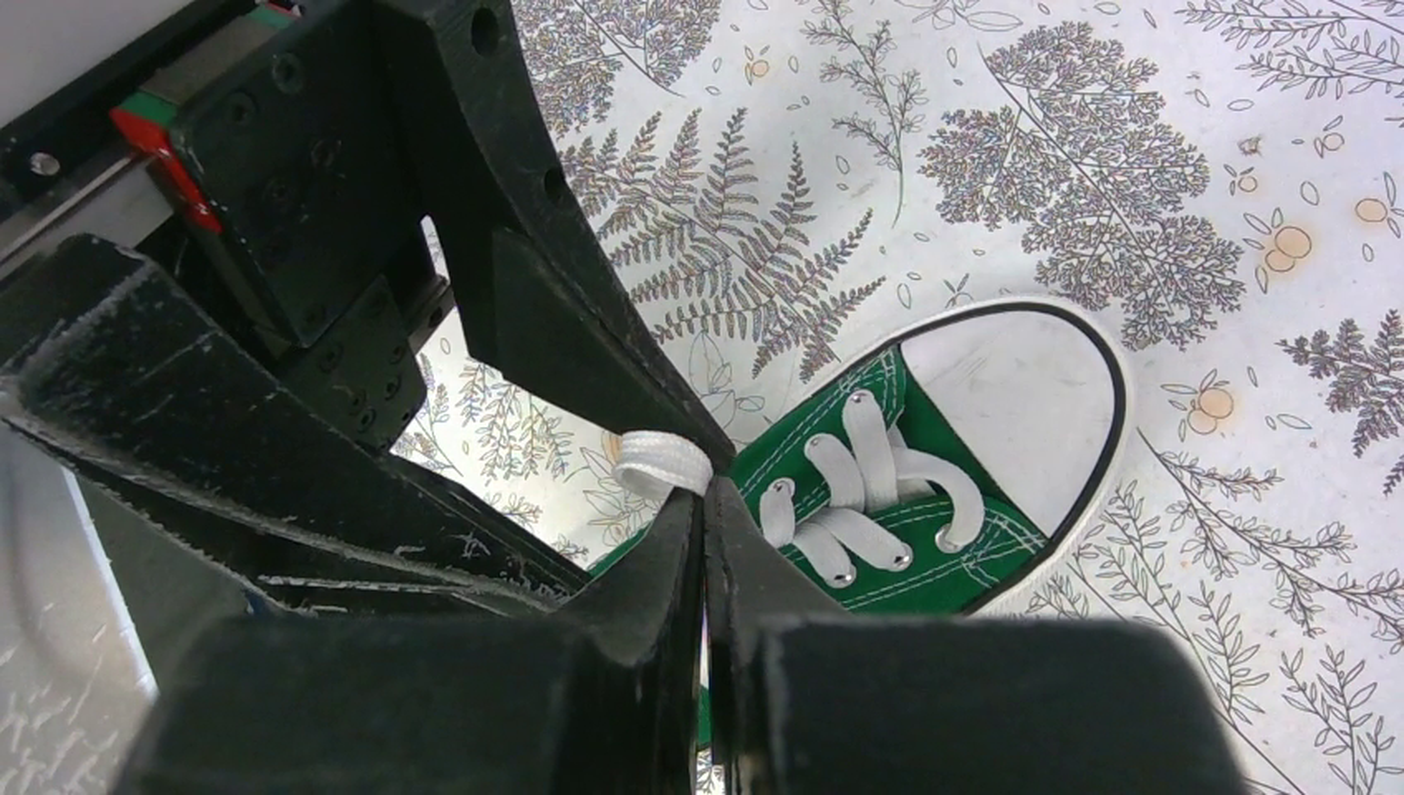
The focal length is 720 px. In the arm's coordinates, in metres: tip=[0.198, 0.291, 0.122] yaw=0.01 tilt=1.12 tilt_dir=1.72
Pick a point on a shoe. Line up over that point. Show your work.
Shoe: at (923, 481)
Going straight down, the gripper lands at: (795, 525)
Error right in the picture ≈ 0.044 m
Error up in the picture ≈ 0.010 m
Picture right, in the arm's axes = (cos(yaw), sin(yaw)) = (cos(0.01), sin(0.01)) = (1.000, 0.010)
Picture up, in the arm's axes = (-sin(yaw), cos(yaw)) = (-0.010, 1.000)
Move = error right × picture right + error up × picture up = 0.044 × (1.000, 0.010) + 0.010 × (-0.010, 1.000) = (0.044, 0.010) m
Goal = tip + move = (0.198, 0.291) + (0.044, 0.010) = (0.242, 0.301) m
Length of the move = √(0.044² + 0.010²) = 0.045 m
Already lined up (within 0.02 m)? 0.045 ≥ 0.02, so no
